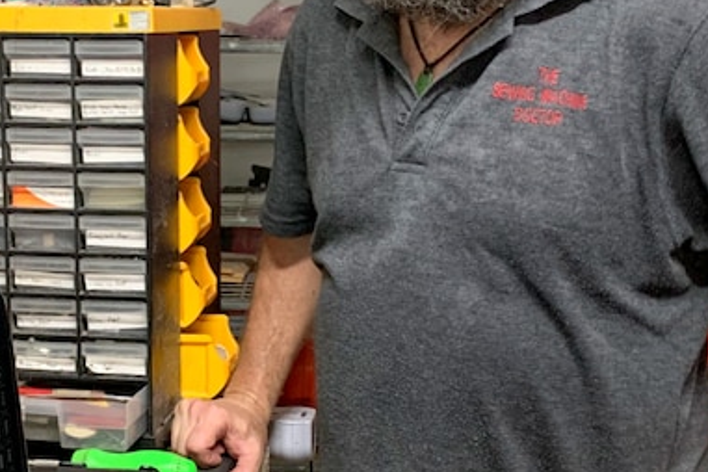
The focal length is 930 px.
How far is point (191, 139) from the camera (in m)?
1.478
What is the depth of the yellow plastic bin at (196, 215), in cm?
150.6
